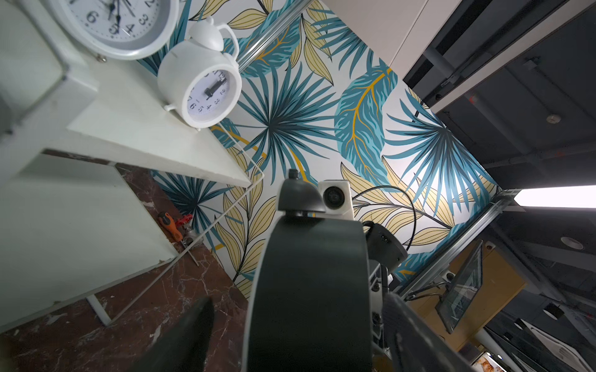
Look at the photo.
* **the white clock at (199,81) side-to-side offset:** 4.4 inches left
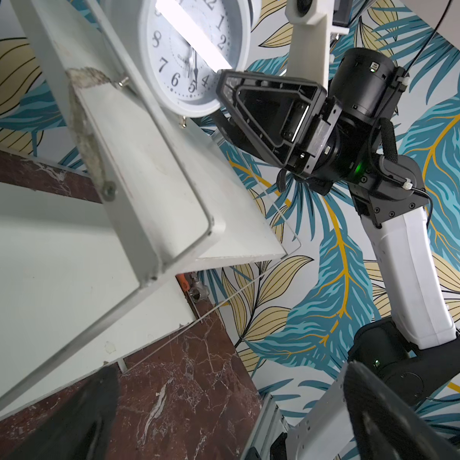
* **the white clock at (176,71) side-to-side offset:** 1.3 inches left
